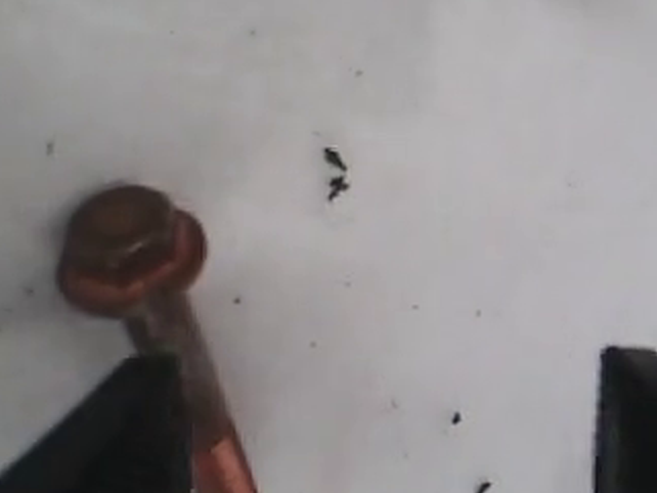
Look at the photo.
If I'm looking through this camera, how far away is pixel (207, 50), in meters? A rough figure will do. 0.14
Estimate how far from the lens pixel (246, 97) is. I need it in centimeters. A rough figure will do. 15
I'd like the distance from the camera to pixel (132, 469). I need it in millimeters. 95
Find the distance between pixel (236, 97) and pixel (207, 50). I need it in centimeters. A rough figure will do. 1
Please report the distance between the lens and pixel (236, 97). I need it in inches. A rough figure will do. 6
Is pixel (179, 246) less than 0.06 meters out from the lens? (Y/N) N.
